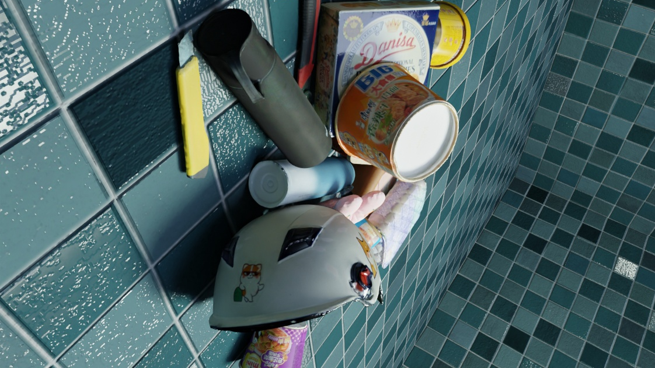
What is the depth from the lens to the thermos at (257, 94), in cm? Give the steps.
Edge pixels: (210, 15), (325, 158)
True size across the line of sight ≈ 21.2 cm
Apparent size = √((325 − 210)² + (158 − 15)²) = 184 px
Focal length ≈ 540 px
Distance from the camera = focal length × true size ÷ apparent size = 540 × 21.2 ÷ 184 = 62.2 cm
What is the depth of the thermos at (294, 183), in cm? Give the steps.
Edge pixels: (247, 185), (354, 179)
True size across the line of sight ≈ 16.1 cm
Apparent size = √((354 − 247)² + (185 − 179)²) = 107 px
Distance from the camera = focal length × true size ÷ apparent size = 540 × 16.1 ÷ 107 = 81.3 cm
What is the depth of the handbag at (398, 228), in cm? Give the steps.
Edge pixels: (423, 181), (375, 259)
True size across the line of sight ≈ 20.0 cm
Apparent size = √((423 − 375)² + (259 − 181)²) = 92 px
Distance from the camera = focal length × true size ÷ apparent size = 540 × 20.0 ÷ 92 = 117.4 cm
